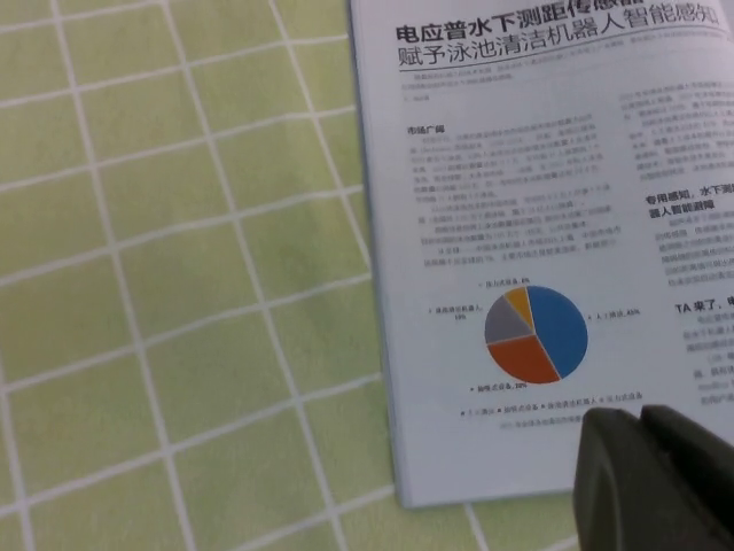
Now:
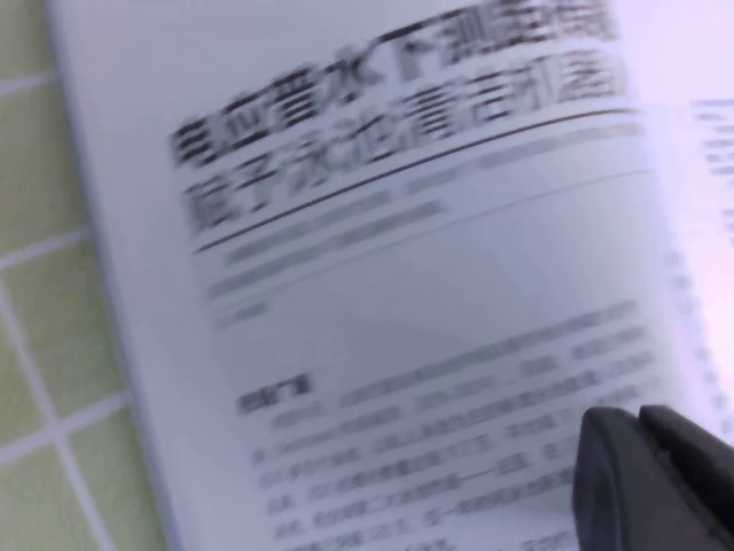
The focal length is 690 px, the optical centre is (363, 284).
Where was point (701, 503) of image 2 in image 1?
on the gripper
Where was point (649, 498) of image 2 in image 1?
on the gripper
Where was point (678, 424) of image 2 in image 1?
on the gripper
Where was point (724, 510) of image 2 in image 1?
on the gripper
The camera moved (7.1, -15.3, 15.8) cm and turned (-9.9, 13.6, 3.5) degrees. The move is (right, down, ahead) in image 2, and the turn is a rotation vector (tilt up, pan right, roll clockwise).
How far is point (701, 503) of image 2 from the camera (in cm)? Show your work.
In image 1: it moves with the camera, so can't triangulate
Estimated depth ≈ 8.3 cm
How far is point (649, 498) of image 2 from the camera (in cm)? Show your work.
In image 1: it moves with the camera, so can't triangulate
Estimated depth ≈ 8.2 cm
